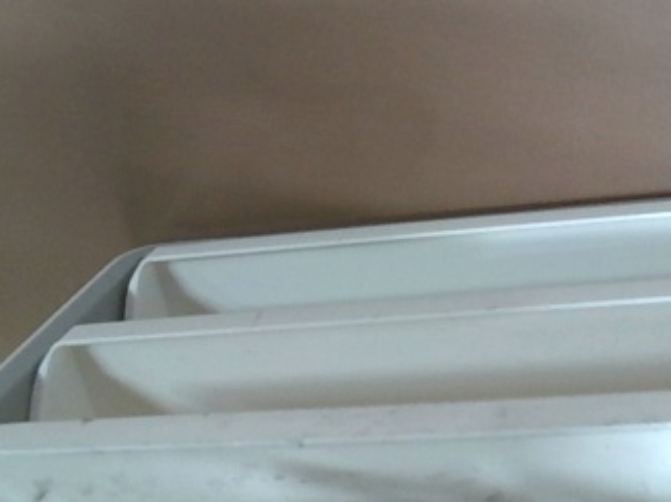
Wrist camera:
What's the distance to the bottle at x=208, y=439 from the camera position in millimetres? No bottle in view.
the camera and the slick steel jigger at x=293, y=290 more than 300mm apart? Not in this picture.
